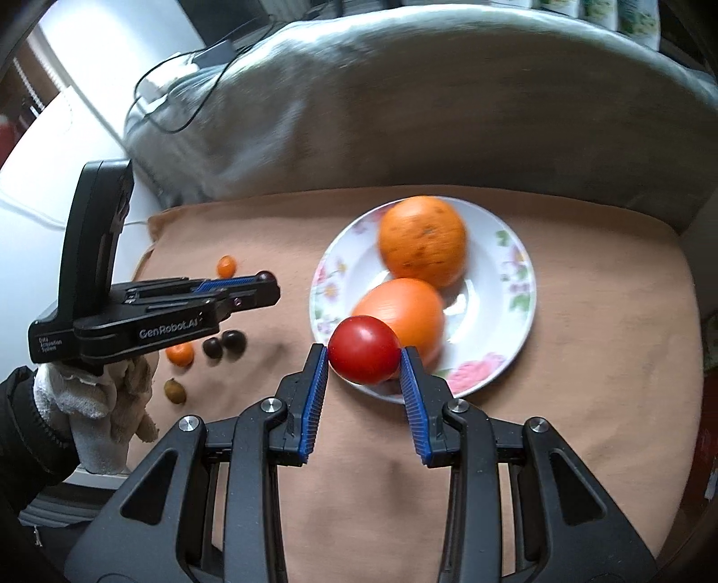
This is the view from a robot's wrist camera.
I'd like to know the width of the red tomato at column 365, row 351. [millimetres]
32

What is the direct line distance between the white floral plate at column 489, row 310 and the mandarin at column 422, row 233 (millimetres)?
79

